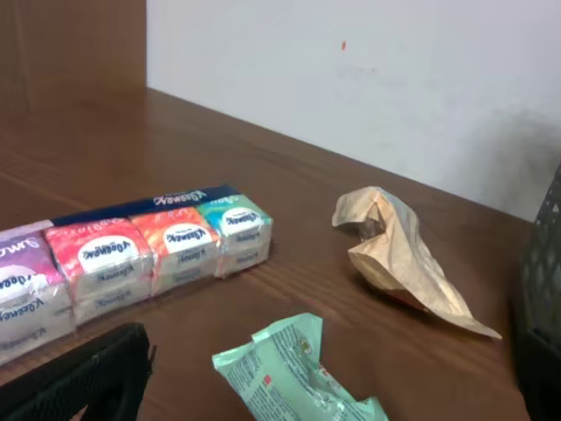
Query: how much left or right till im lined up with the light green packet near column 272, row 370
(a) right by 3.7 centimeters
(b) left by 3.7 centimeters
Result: b
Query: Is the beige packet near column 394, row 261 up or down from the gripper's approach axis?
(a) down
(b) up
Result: a
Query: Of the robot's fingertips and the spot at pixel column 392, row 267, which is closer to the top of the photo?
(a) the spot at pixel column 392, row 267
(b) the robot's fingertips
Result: a
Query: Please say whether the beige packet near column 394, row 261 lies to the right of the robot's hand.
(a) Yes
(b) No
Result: a
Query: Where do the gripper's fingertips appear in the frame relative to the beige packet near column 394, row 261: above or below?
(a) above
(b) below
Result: b
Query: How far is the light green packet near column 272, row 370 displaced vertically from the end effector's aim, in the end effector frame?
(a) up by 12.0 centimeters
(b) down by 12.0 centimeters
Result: b
